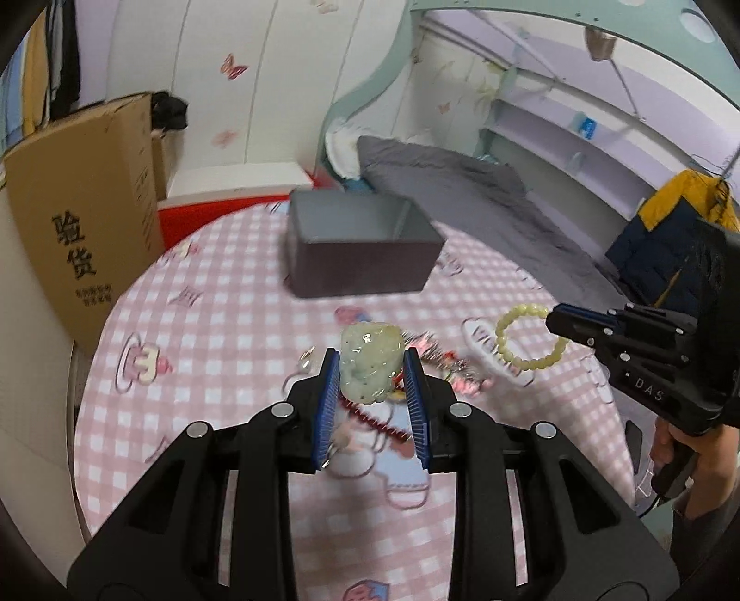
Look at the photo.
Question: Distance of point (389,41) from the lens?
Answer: 104.5cm

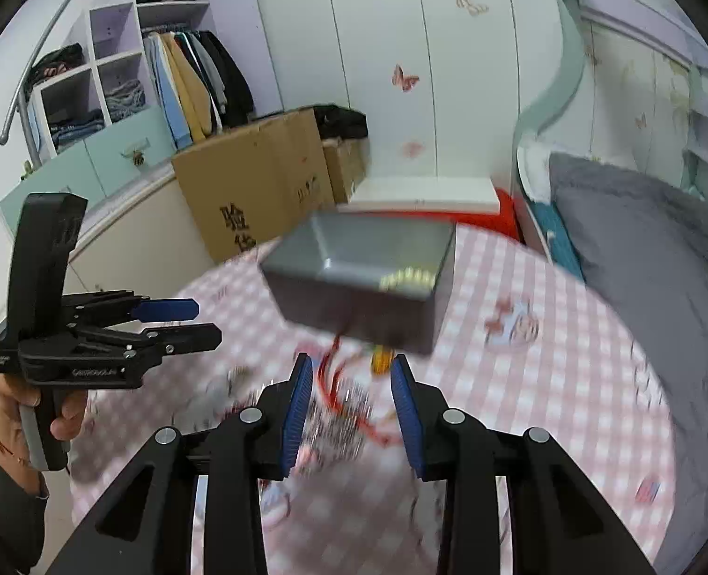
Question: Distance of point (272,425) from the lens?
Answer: 7.3cm

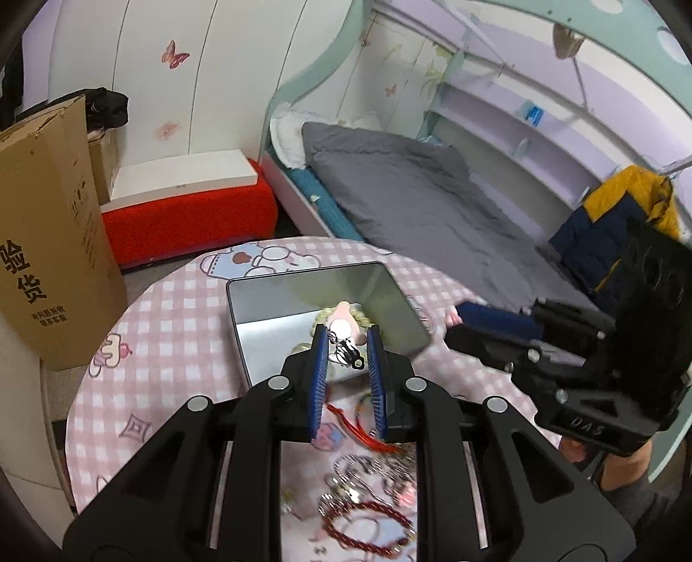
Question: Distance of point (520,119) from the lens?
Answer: 109.1cm

